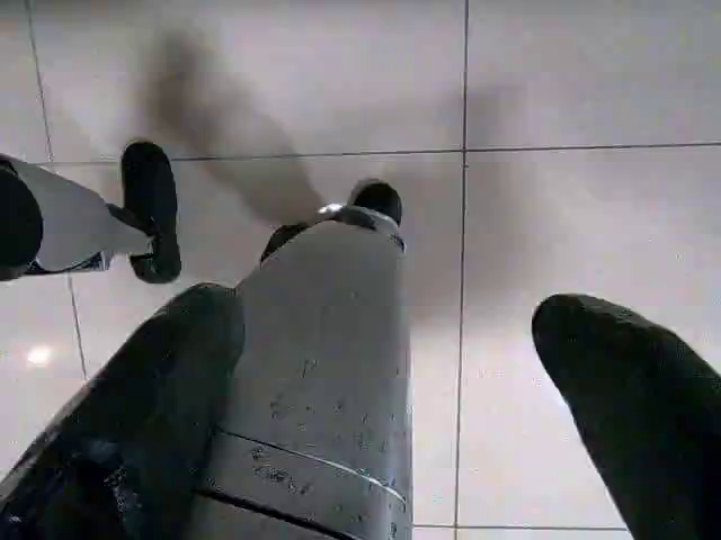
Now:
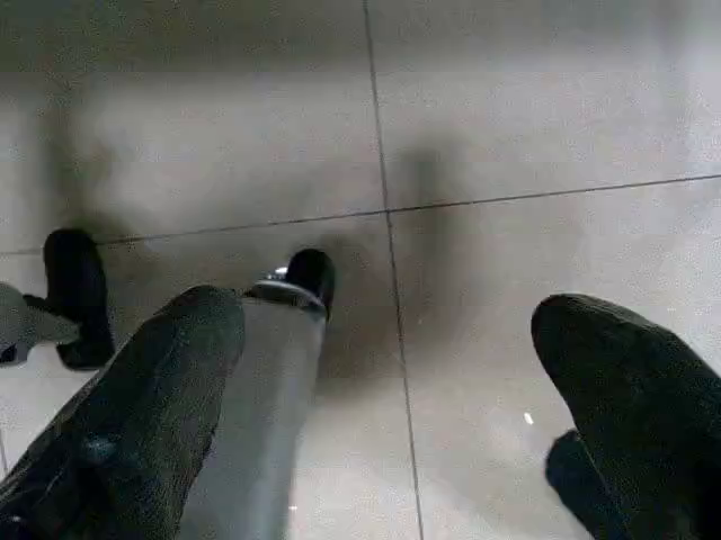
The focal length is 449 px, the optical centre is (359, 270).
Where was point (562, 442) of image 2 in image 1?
hidden
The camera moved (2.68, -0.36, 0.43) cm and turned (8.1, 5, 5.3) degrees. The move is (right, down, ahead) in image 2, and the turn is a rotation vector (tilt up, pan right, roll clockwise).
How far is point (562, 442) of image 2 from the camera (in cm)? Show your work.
In image 1: hidden, so can't triangulate
Depth by eye ≈ 50.8 cm
